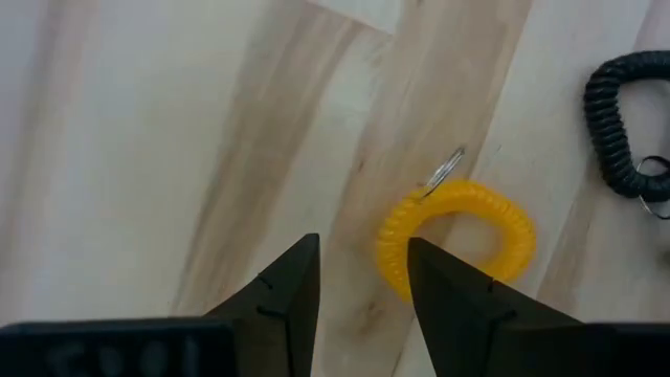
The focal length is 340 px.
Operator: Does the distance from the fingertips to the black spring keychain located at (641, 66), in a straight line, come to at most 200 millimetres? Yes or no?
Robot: Yes
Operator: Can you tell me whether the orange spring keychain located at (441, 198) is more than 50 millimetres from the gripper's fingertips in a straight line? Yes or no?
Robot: No
